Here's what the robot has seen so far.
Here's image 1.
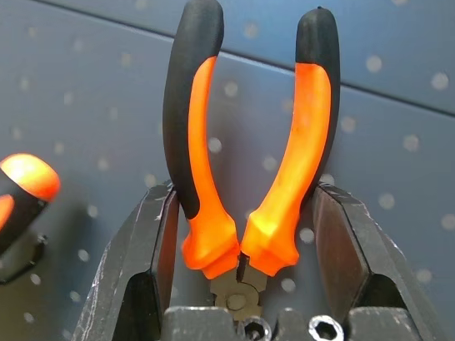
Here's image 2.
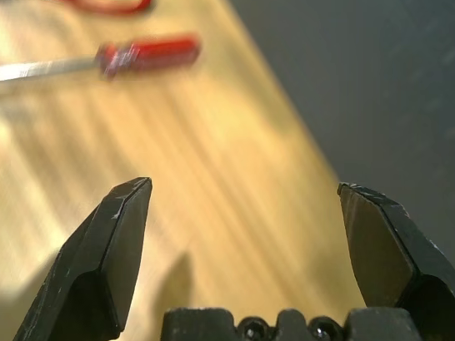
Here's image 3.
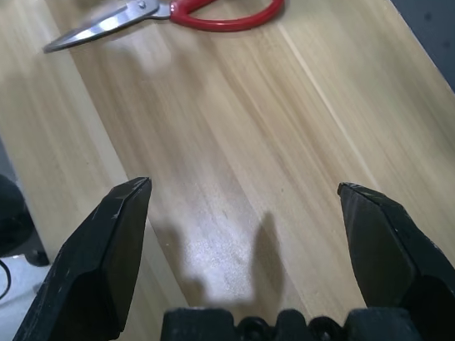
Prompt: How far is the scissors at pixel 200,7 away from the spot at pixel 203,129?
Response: ~3.6 in

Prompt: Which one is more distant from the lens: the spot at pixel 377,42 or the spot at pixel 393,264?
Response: the spot at pixel 377,42

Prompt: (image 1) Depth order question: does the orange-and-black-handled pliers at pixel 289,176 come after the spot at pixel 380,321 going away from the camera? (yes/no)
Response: yes

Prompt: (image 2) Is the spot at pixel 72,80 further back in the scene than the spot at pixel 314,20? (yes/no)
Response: no

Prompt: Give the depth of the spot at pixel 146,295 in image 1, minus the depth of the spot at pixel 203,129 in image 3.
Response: -4.3 in

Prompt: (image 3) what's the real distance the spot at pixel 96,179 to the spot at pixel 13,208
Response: ~10.2 in

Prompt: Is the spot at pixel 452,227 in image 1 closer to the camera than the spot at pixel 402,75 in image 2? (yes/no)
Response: yes

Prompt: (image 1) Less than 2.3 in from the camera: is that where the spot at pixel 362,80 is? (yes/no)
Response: no

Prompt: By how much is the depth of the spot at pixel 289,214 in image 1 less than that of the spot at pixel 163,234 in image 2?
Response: 3.5 in

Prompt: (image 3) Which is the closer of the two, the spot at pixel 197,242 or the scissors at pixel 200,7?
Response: the spot at pixel 197,242

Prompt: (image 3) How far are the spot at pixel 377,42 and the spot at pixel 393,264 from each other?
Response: ~7.9 in

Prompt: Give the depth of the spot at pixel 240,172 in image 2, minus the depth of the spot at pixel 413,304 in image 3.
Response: 7.2 in

